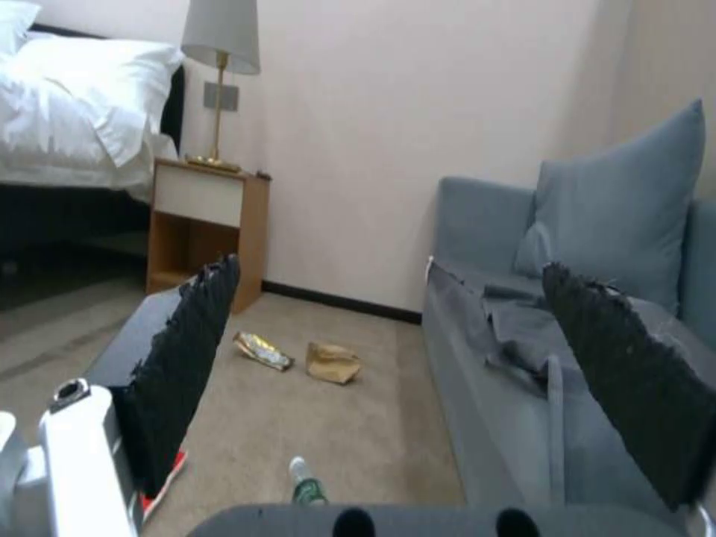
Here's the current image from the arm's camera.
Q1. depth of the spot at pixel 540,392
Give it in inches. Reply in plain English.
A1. The camera sees the spot at pixel 540,392 at a depth of 17.2in.

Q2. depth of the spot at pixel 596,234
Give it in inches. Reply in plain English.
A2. The camera sees the spot at pixel 596,234 at a depth of 48.2in.

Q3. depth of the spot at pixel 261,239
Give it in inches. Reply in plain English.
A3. The camera sees the spot at pixel 261,239 at a depth of 68.4in.

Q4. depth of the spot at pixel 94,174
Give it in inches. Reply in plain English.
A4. The camera sees the spot at pixel 94,174 at a depth of 47.6in.

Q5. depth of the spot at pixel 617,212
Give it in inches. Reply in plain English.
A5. The camera sees the spot at pixel 617,212 at a depth of 46.1in.

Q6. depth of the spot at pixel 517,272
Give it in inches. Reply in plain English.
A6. The camera sees the spot at pixel 517,272 at a depth of 62.4in.

